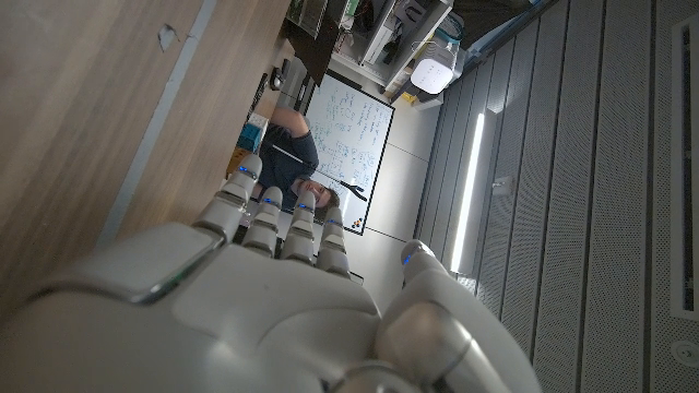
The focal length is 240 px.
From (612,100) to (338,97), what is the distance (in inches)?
67.15

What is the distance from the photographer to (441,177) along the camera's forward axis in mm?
2317

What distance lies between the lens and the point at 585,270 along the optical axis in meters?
1.120

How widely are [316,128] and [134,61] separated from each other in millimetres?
1963

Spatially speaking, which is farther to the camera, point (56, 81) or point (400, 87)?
point (400, 87)

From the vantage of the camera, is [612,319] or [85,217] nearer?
[85,217]

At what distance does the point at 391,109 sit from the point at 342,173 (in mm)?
752

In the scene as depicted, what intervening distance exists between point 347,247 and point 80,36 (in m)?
2.210

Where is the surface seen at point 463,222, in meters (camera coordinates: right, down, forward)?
(0.852, 0.131, 1.734)

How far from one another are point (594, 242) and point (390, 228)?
57.94 inches

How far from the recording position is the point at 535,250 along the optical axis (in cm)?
134.8

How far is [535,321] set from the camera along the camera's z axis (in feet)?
4.109

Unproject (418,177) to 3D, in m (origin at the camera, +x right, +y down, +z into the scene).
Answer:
(0.782, -0.244, 2.553)

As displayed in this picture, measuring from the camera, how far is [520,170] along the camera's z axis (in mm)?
1571

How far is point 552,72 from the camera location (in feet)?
5.077

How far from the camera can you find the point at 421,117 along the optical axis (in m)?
2.624

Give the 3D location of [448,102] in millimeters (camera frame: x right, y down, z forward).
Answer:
(1107, -992, 2586)

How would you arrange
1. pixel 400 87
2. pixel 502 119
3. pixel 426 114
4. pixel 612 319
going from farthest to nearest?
pixel 426 114, pixel 400 87, pixel 502 119, pixel 612 319

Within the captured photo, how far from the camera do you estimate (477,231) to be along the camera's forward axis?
173.8cm

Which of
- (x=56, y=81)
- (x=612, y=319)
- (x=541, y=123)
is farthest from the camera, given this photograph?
(x=541, y=123)

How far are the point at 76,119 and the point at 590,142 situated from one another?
180.5cm

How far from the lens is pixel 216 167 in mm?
372

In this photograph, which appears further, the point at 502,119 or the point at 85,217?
the point at 502,119
